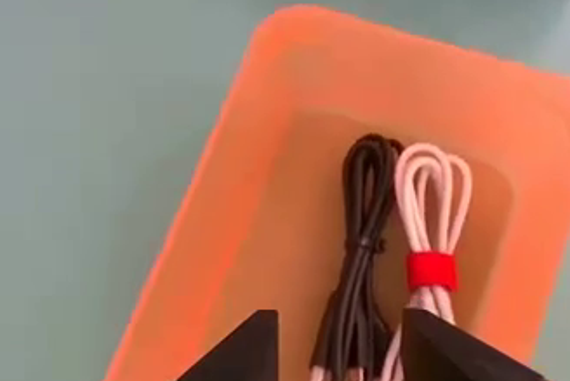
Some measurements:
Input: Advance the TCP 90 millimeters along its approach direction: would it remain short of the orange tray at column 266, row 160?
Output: Yep.
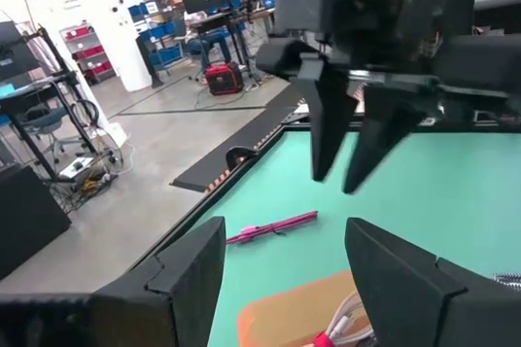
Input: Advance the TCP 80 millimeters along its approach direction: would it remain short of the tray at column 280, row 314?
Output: Yep.
